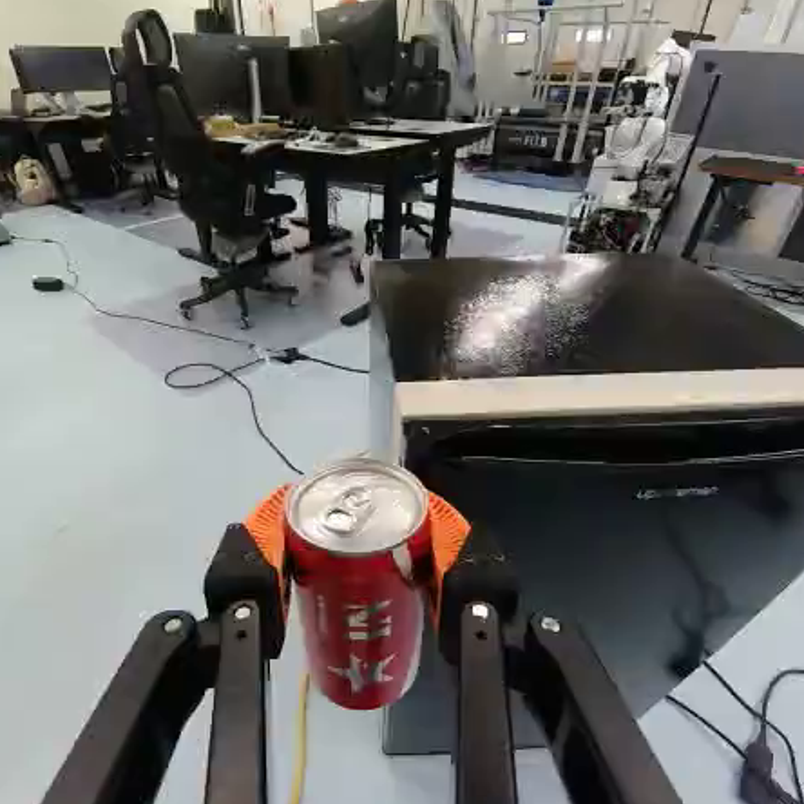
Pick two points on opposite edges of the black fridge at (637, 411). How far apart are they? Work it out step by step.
True size ≈ 53.0 cm
Edges: (494, 259), (795, 577)
Size in the image = √((795 − 494)² + (577 − 259)²) = 438 px
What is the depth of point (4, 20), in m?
3.892
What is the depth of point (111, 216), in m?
4.061
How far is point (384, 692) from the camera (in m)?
0.196
